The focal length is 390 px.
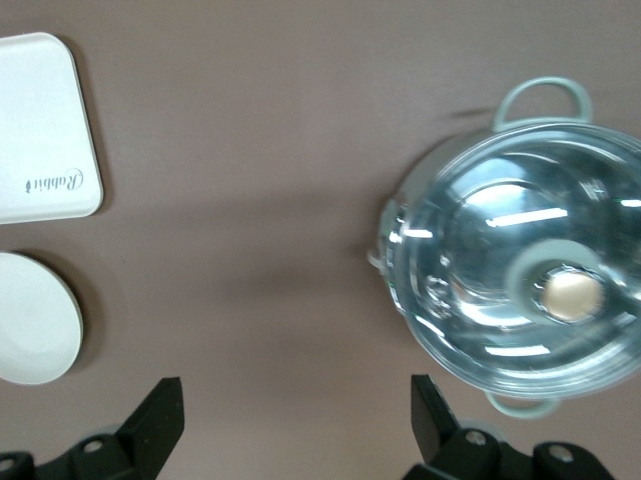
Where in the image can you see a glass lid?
(521,290)

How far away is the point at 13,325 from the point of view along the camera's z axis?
56.0cm

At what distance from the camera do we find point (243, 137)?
459mm

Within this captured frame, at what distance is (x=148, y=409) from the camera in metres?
0.123

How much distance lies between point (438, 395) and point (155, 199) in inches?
17.85

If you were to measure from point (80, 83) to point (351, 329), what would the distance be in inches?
17.80

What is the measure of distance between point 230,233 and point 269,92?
0.176 m

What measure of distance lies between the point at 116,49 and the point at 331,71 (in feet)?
0.841

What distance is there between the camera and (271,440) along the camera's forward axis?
0.551m

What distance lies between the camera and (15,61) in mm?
467

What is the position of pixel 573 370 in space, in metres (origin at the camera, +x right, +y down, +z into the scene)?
(0.223, 0.115, 0.342)

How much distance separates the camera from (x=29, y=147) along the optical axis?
19.35 inches

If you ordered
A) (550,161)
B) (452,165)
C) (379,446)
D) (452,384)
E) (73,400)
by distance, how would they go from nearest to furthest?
1. (452,165)
2. (550,161)
3. (452,384)
4. (379,446)
5. (73,400)

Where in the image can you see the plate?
(30, 320)

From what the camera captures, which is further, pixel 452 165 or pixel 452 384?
pixel 452 384

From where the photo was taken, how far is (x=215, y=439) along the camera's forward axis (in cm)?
56.3

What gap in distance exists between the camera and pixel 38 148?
1.608ft

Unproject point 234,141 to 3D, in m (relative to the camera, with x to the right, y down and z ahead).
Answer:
(-0.105, -0.119, 0.461)

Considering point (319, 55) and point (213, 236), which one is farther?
point (213, 236)

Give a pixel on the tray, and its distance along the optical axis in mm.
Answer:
[40,131], 485 mm
